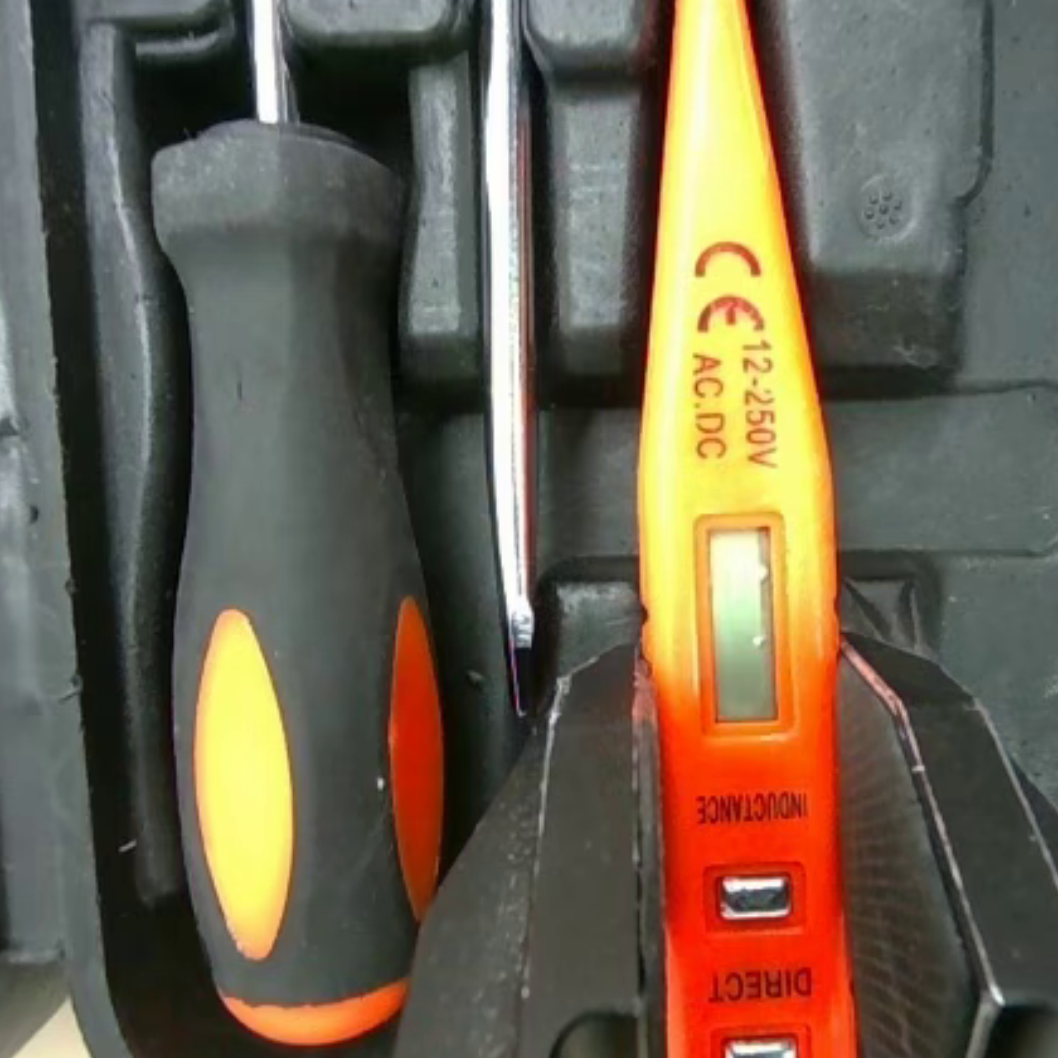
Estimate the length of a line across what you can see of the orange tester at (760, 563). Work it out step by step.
Real span ~ 1.8 cm
Opposite edges: (642, 568), (838, 560)
Apparent span = sqrt((838 - 642)**2 + (568 - 560)**2) = 196 px
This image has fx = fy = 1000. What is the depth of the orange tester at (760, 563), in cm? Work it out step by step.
Distance from the camera = focal length * real span / apparent span = 1000 * 1.8 / 196 = 9.2 cm
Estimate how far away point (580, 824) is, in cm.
6.6
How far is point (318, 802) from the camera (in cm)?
9.1
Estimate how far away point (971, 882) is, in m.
0.061
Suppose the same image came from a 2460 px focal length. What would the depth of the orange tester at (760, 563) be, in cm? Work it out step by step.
Distance from the camera = focal length * real span / apparent span = 2460 * 1.8 / 196 = 22.6 cm
